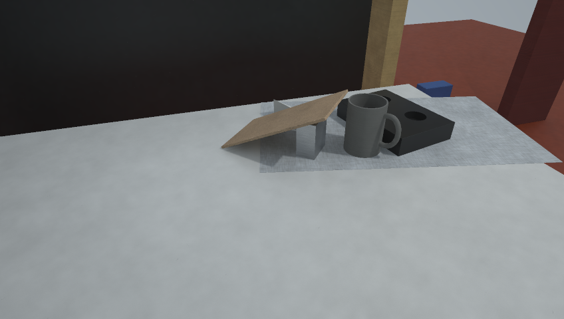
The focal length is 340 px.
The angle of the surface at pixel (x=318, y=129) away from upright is 0 degrees.
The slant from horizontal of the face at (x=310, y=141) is 90 degrees.
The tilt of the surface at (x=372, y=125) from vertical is 0 degrees.
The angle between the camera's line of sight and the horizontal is 33 degrees.
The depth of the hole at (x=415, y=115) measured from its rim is 0.7 inches.
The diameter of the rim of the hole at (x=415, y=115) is 1.8 inches.
